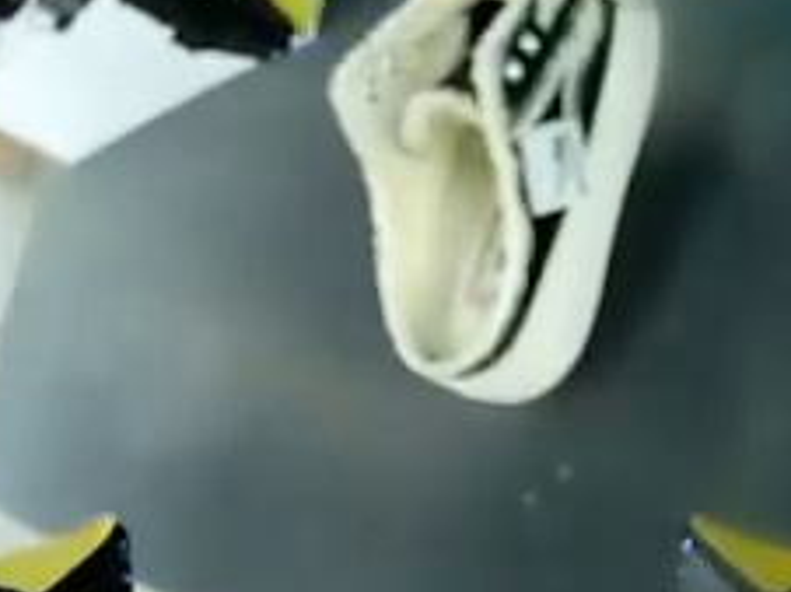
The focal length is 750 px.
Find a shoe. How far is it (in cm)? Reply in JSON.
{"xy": [495, 103], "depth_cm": 27.4}
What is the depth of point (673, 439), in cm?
27.4
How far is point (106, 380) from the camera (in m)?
0.540
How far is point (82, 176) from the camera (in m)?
0.707
